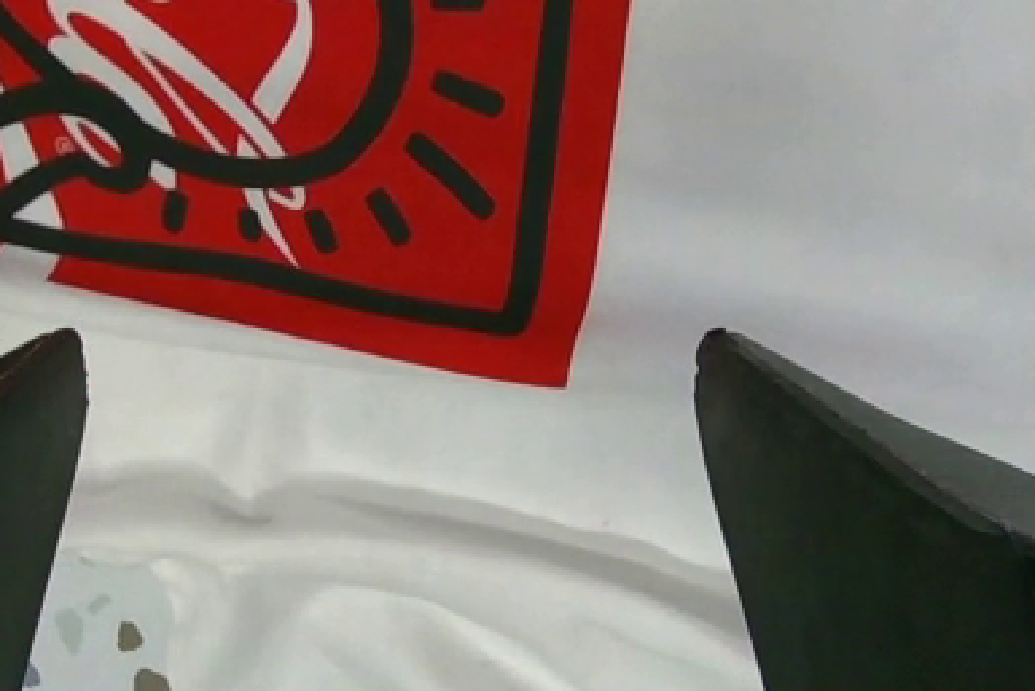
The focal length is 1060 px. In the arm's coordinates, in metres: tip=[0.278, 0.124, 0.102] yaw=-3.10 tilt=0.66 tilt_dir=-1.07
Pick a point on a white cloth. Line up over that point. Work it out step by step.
White cloth: at (928, 130)
Going straight down, the gripper lands at: (529, 193)
Offset right in the picture ≈ 0.079 m
Offset up in the picture ≈ 0.020 m
Picture right, in the arm's axes = (cos(yaw), sin(yaw)) = (cos(-3.10), sin(-3.10)) = (-0.999, -0.042)
Picture up, in the arm's axes = (-sin(yaw), cos(yaw)) = (0.042, -0.999)
Move = offset right × picture right + offset up × picture up = 0.079 × (-0.999, -0.042) + 0.020 × (0.042, -0.999) = (-0.078, -0.023) m
New position = tip + move = (0.278, 0.124) + (-0.078, -0.023) = (0.200, 0.101) m
Distance to move = √((-0.078)² + (-0.023)²) = 0.081 m
Lined up before the move (within 0.02 m)? 0.081 ≥ 0.02, so no
